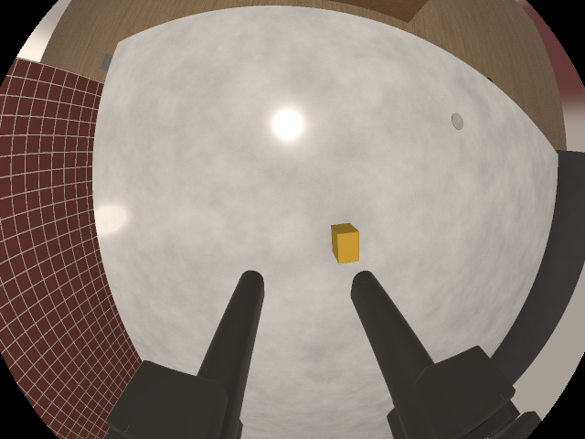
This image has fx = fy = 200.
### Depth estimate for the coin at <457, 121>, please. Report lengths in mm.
Approximately 155 millimetres.

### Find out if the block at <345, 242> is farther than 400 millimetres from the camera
No.

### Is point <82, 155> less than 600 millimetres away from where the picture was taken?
Yes.

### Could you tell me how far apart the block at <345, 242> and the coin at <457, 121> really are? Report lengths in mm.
Approximately 199 millimetres.

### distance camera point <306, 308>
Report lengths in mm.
Approximately 208 millimetres.

